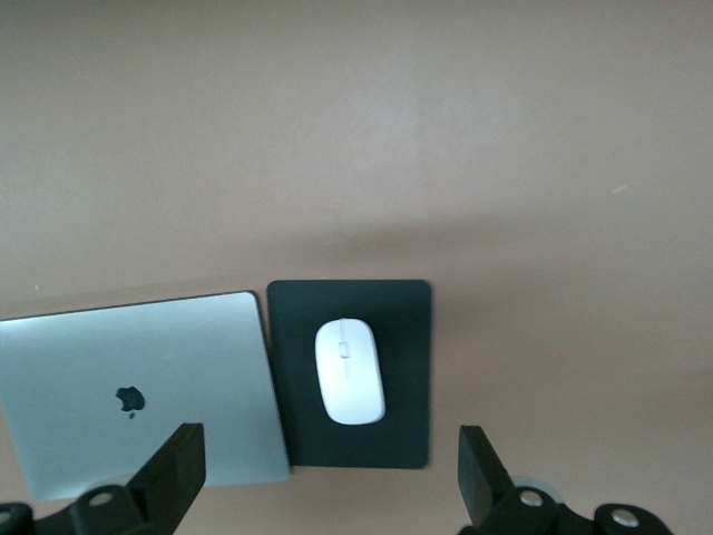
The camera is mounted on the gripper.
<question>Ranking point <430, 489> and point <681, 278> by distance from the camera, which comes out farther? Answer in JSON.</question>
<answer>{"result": "point <430, 489>"}</answer>
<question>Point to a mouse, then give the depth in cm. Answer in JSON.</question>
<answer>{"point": [350, 370], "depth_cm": 41.4}</answer>
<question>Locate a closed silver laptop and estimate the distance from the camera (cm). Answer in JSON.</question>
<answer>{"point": [135, 396], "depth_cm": 44.6}</answer>
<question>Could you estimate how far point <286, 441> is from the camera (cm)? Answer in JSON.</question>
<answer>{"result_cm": 46.0}</answer>
